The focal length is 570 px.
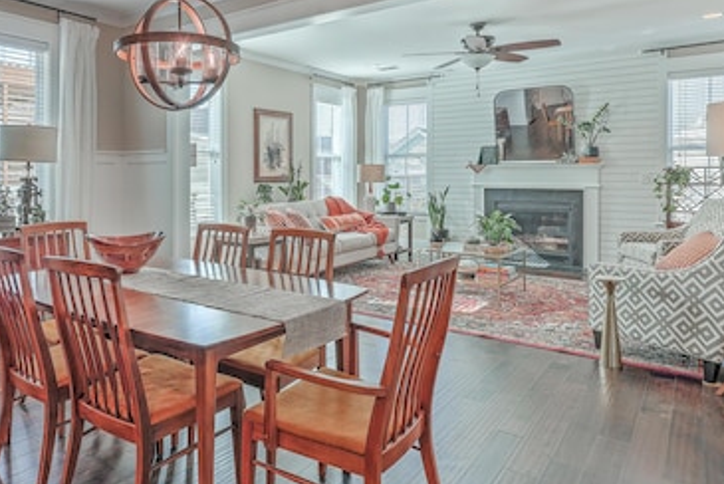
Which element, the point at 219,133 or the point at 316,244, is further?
the point at 219,133

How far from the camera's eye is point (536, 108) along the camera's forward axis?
8.03 meters

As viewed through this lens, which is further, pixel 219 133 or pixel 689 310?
pixel 219 133

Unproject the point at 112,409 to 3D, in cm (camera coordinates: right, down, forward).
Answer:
(-90, 60, 201)

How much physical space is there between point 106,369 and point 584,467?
2130 millimetres

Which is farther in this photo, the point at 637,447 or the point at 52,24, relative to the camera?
the point at 52,24

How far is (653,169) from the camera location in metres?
7.52

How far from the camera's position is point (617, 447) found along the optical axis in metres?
3.09

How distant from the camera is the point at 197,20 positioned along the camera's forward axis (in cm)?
238

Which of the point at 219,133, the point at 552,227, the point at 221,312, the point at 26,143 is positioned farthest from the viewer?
the point at 552,227

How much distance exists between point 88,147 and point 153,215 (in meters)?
0.92

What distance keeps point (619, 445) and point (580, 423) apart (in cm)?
24

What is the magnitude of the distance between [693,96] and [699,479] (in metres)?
5.72

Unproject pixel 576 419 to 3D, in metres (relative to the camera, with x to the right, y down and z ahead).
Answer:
(1.08, 0.91, 3.37)

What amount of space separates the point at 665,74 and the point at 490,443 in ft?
19.6

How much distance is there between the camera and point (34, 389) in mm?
2246

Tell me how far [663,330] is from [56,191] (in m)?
4.73

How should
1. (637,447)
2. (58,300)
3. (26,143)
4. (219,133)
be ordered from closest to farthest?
1. (58,300)
2. (637,447)
3. (26,143)
4. (219,133)

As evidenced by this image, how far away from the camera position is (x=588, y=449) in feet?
10.0

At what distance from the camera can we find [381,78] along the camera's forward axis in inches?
359

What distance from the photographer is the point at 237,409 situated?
240cm

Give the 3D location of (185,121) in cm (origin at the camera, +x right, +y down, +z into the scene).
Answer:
(-172, -116, 527)

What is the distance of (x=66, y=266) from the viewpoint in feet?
6.06
